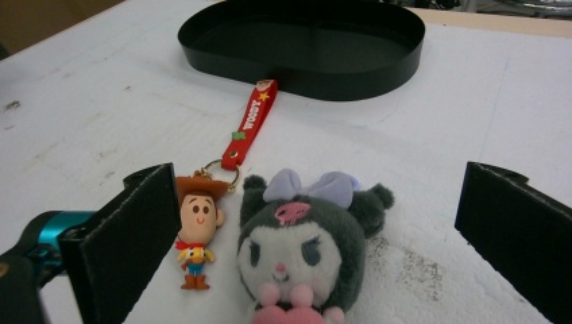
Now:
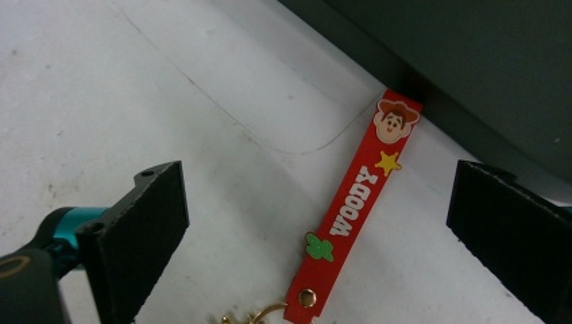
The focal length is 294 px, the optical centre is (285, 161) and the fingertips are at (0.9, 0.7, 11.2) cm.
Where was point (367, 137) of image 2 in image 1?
[253, 91]
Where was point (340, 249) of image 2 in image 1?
[249, 133]
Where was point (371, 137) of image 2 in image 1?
[255, 91]
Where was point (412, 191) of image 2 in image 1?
[282, 114]
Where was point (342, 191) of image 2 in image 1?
[246, 112]
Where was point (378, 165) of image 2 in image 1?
[259, 98]
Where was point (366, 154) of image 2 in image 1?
[254, 96]
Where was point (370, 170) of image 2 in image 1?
[256, 101]
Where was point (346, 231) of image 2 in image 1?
[250, 126]
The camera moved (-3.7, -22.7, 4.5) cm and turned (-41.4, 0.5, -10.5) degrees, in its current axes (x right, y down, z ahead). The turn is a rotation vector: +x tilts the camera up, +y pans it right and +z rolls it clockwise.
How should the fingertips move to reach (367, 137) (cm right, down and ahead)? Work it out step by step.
Same point in image 1: (253, 91)
Lens distortion: small
With the camera's turn undone = (253, 91) rotated by (41.4, -0.5, 10.5) degrees = (279, -265)
Shift in y = -265 - 137 = -402 px
Pixels from centre = -265 - 161 = -426 px
Depth = (focal length * move down - pixels from centre * move ahead) / shift = (294 * (-22.7) - (-426) * 4.5) / (-402) = (-6673.8 - (-1917)) / (-402) = -4756.8 / (-402) = 11.8 cm
Right of the camera = (x - centre x) * depth / focal length = (367 - 285) * 11.8 / 294 = 3.3 cm
Down from the camera = (y - centre y) * depth / focal length = (137 - 161) * 11.8 / 294 = -1.0 cm
From the fingertips = (right, down, depth) - fingertips = (3.3, -1.0, 11.8) - (0.9, 0.7, 11.2) = (2.4, -1.7, 0.6) cm
If I closed now, would that point be between the fingertips? maybe
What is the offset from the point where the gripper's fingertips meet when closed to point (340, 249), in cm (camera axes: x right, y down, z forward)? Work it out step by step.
Same point in image 1: (249, 133)
Lens distortion: small
With the camera's turn undone = (249, 133) rotated by (41.4, -0.5, 10.5) degrees = (264, -163)
Shift in y = -163 - 249 = -412 px
Pixels from centre = -163 - 161 = -324 px
Depth = (focal length * move down - pixels from centre * move ahead) / shift = (294 * (-22.7) - (-324) * 4.5) / (-412) = (-6673.8 - (-1458)) / (-412) = -5215.8 / (-412) = 12.7 cm
Right of the camera = (x - centre x) * depth / focal length = (340 - 285) * 12.7 / 294 = 2.4 cm
Down from the camera = (y - centre y) * depth / focal length = (249 - 161) * 12.7 / 294 = 3.8 cm
From the fingertips = (right, down, depth) - fingertips = (2.4, 3.8, 12.7) - (0.9, 0.7, 11.2) = (1.5, 3.1, 1.5) cm
If I closed now, would that point be between the fingertips? no
